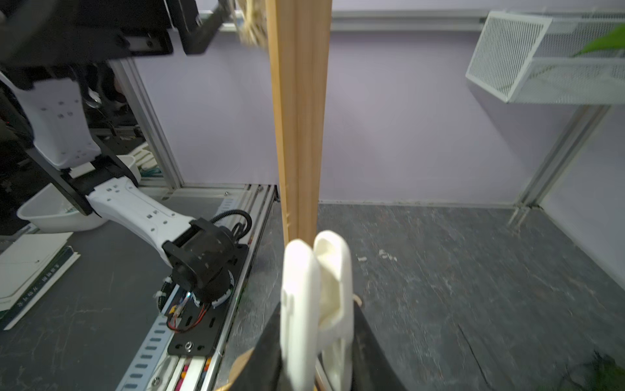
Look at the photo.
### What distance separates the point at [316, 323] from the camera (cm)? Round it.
It's about 7 cm away.

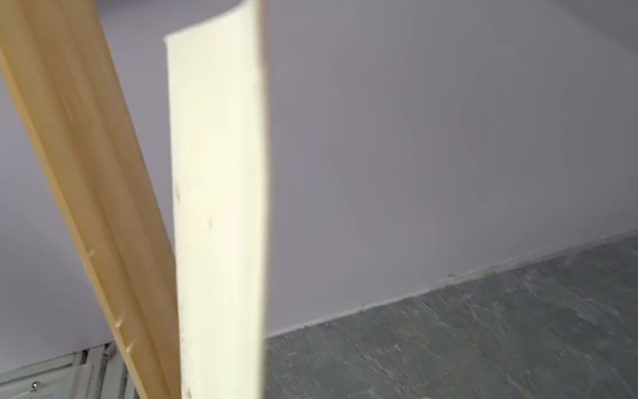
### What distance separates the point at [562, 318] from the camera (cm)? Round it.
It's about 55 cm away.

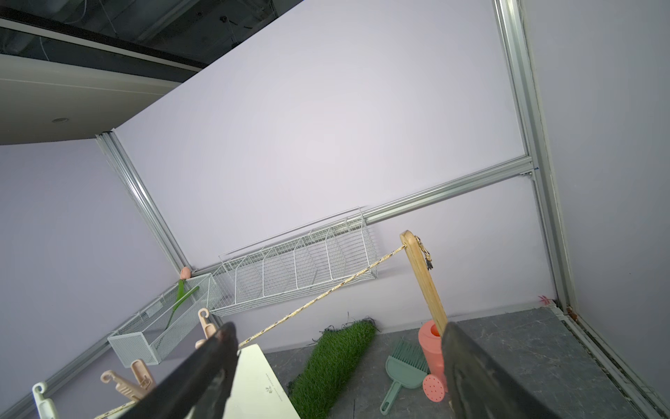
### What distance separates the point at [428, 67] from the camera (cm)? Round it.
It's about 55 cm away.

